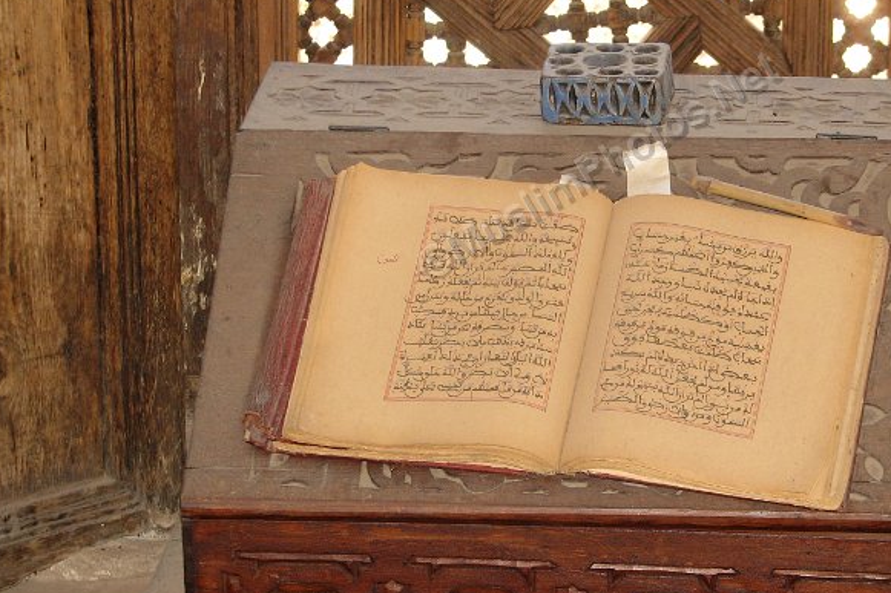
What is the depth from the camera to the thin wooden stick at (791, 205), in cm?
264.5
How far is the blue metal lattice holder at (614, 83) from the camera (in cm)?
280.3
